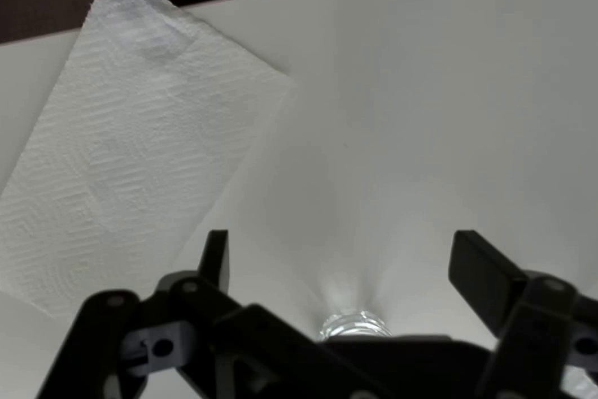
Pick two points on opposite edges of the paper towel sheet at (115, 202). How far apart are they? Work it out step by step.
True size ~ 28.2 cm
Edge pixels: (60, 317), (202, 22)
Apparent size = sqrt((202 - 60)**2 + (317 - 22)**2) = 327 px
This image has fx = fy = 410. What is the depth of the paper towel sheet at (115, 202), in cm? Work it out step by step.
Depth = focal length * true size / apparent size = 410 * 28.2 / 327 = 35.4 cm
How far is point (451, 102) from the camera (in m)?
0.313
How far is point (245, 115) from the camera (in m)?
0.322
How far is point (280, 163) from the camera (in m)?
0.330
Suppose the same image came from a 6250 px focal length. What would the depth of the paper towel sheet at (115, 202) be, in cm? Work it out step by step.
Depth = focal length * true size / apparent size = 6250 * 28.2 / 327 = 539.0 cm
